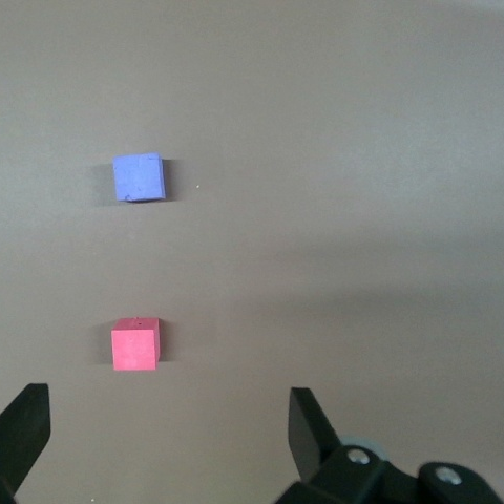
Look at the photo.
For the fingertips to be even with the purple cube located at <140, 177>, the arm must advance 0.388 m.
Looking down the gripper's axis, the fingertips are behind the red cube located at <135, 345> by 0.396 m.
Pointing the fingers straight at the purple cube located at <140, 177> calls for a shift of 0.064 m to the left and 0.133 m up.
In this image, the red cube located at <135, 345> sits on the gripper's left.
